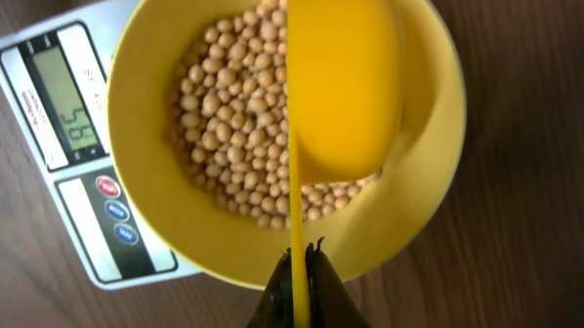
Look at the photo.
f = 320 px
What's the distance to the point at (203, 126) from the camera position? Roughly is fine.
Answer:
14 cm from the camera.
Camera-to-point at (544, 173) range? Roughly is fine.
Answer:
20 cm from the camera.
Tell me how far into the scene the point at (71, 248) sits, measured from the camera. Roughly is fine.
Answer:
I'd say 21 cm.
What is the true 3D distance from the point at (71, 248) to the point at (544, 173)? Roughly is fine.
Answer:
It's about 31 cm.
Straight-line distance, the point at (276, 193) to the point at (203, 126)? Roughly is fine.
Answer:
Straight line: 5 cm.
